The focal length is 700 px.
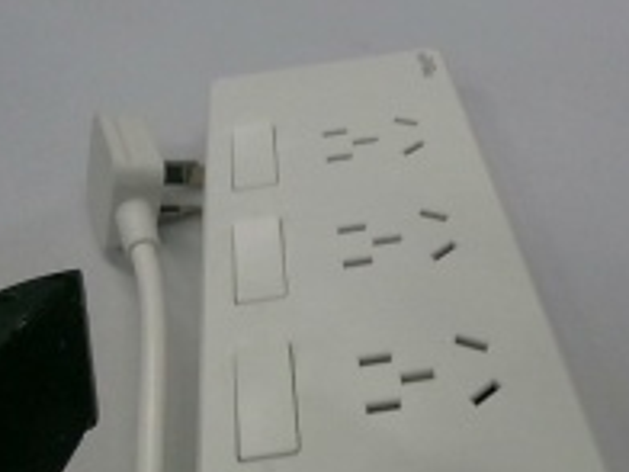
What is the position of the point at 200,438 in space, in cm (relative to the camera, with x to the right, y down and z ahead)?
(-2.5, 4.5, 15.6)

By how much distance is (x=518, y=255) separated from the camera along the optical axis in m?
0.18

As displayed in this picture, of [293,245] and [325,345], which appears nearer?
[325,345]

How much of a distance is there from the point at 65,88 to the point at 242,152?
128 mm

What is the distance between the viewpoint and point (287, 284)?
0.18 metres

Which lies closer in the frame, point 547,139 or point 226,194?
point 226,194

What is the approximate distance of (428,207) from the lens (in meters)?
0.20

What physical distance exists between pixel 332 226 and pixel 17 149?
0.503 feet

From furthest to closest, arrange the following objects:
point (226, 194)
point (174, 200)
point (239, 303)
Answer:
point (174, 200) > point (226, 194) > point (239, 303)

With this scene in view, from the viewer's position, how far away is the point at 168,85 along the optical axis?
0.30 meters

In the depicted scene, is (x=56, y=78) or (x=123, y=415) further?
(x=56, y=78)

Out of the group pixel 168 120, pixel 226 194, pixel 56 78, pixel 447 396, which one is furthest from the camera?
pixel 56 78

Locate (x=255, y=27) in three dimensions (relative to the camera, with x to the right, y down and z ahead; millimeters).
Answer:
(-27, -97, 328)

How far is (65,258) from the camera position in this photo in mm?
235

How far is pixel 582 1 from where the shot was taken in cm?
31.1

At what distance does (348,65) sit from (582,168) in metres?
0.09

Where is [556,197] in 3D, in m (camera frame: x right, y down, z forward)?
(0.080, -0.013, 0.228)

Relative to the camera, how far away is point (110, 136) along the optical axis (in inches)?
8.62

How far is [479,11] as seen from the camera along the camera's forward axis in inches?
12.40

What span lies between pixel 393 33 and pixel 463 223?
147 millimetres

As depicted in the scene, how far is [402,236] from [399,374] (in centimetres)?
4.4

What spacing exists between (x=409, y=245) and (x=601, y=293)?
0.06m

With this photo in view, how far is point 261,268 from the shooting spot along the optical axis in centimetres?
18.8
